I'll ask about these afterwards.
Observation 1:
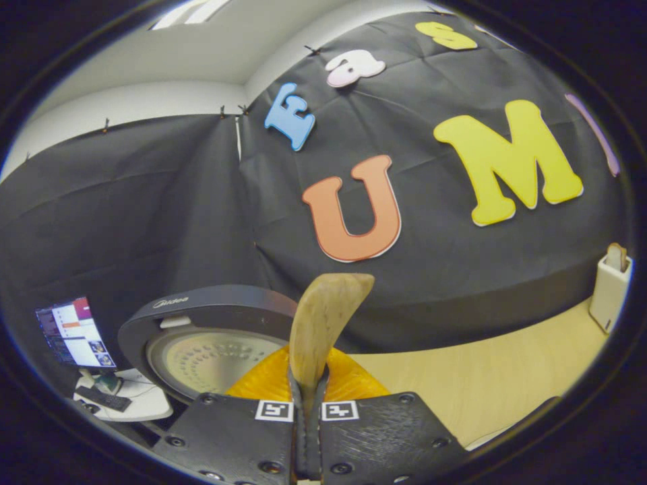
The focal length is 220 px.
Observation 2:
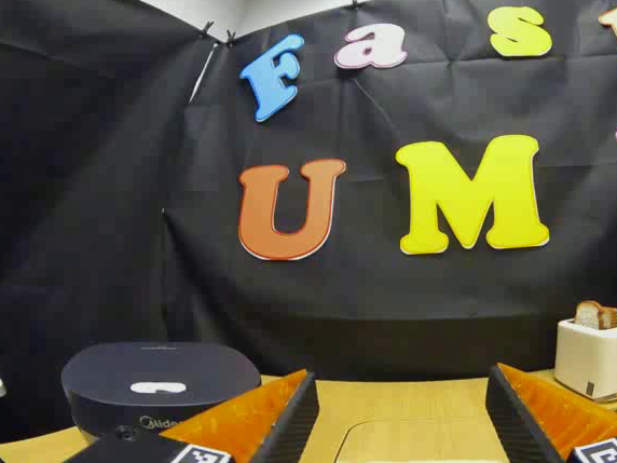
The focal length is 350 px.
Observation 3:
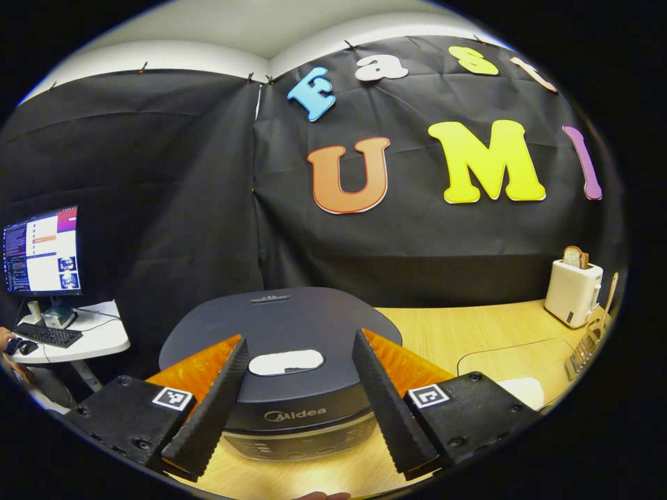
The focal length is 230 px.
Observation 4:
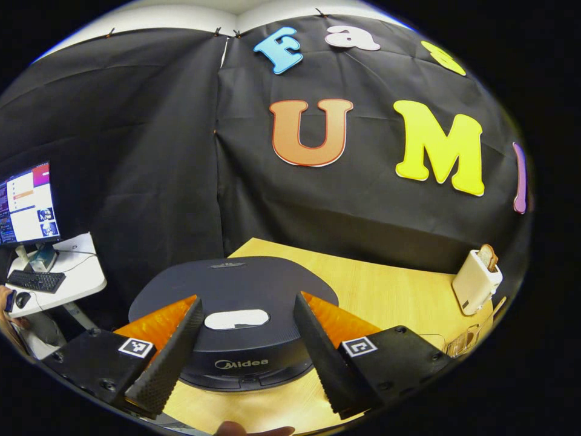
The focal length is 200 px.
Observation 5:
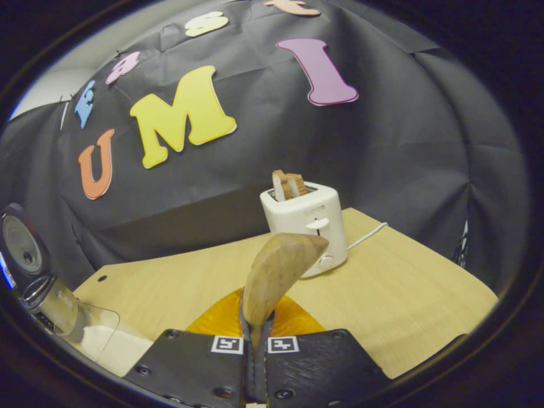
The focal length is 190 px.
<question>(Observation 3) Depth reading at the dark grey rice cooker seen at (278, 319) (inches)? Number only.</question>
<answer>7.6</answer>
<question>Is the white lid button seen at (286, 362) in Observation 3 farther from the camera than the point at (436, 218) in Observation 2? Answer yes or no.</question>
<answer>No</answer>
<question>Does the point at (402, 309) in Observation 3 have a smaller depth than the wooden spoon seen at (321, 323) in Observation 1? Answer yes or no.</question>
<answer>No</answer>
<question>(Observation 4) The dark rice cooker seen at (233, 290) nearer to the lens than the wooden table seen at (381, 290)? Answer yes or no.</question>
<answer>Yes</answer>
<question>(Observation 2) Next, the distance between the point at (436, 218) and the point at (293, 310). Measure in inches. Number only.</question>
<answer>15.7</answer>
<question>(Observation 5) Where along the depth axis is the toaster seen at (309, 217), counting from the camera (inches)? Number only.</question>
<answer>11.5</answer>
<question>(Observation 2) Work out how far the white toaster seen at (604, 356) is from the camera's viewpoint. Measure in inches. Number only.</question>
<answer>13.2</answer>
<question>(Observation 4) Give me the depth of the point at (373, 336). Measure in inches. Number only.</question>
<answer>2.9</answer>
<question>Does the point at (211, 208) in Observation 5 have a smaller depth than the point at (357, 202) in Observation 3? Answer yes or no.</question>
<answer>Yes</answer>
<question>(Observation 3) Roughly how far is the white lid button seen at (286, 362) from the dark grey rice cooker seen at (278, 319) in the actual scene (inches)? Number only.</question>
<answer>2.7</answer>
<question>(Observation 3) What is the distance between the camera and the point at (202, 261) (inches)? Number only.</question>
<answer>28.9</answer>
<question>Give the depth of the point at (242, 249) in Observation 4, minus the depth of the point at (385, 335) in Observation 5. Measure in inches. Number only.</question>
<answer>20.2</answer>
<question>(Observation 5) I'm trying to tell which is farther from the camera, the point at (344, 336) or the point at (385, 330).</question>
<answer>point at (385, 330)</answer>
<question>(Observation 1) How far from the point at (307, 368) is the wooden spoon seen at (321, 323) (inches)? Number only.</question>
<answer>1.1</answer>
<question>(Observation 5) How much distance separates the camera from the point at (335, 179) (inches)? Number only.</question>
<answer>20.6</answer>
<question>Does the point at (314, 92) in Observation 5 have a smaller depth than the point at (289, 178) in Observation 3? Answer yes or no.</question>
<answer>Yes</answer>
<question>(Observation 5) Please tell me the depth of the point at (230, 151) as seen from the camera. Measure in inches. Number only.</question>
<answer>19.2</answer>
